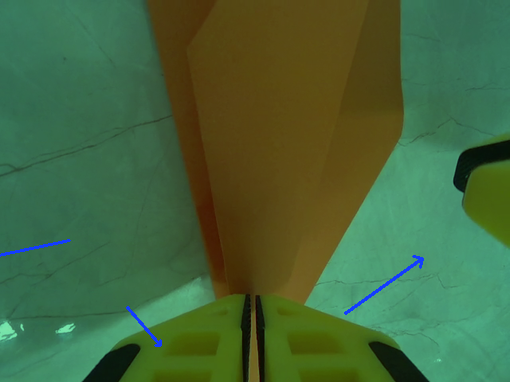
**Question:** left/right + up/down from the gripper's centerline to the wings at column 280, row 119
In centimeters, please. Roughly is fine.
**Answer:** 1 to the right, 5 up

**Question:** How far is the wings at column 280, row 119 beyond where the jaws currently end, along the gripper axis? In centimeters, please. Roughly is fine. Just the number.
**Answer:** 4

